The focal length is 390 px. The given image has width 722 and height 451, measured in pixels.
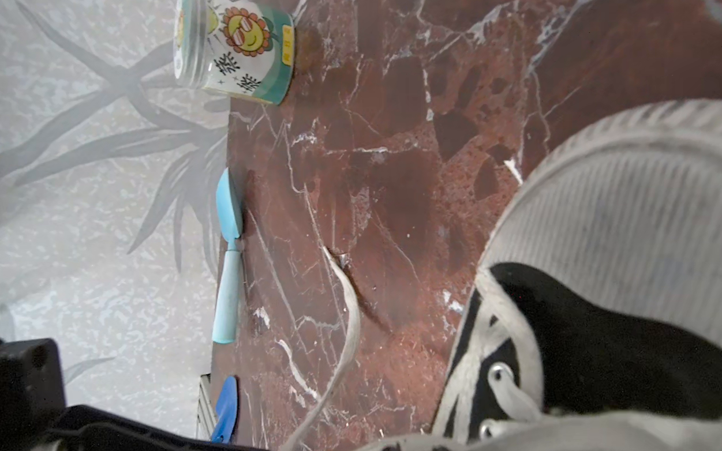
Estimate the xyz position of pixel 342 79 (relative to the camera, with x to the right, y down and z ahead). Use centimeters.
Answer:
(-1.2, -9.9, 29.3)

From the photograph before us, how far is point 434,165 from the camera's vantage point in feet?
0.664

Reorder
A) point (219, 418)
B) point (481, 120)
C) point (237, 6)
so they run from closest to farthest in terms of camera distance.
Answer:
point (481, 120), point (237, 6), point (219, 418)

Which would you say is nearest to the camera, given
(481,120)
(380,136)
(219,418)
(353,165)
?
(481,120)

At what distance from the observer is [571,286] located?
0.096 meters

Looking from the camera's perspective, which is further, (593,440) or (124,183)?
(124,183)

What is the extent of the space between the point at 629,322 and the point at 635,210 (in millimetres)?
25

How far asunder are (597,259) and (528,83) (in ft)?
0.292

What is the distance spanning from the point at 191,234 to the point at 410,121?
0.532 m

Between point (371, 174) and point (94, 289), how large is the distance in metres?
0.545

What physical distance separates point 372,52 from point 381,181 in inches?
3.17

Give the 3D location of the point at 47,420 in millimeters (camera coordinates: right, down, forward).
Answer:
(-109, 65, 150)

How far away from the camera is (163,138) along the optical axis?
2.005ft

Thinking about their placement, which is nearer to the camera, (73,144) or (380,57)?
(380,57)

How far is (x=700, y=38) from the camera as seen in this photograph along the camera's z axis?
103 mm

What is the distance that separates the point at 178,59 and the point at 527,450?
0.387m

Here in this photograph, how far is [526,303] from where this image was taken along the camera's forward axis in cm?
11.1

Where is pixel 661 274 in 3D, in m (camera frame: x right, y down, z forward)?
(0.065, 0.010, 0.077)

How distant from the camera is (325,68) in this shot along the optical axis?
320 mm

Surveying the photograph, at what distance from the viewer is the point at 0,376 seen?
0.464 ft

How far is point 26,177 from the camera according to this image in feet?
1.824

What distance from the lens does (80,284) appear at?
1.998 feet
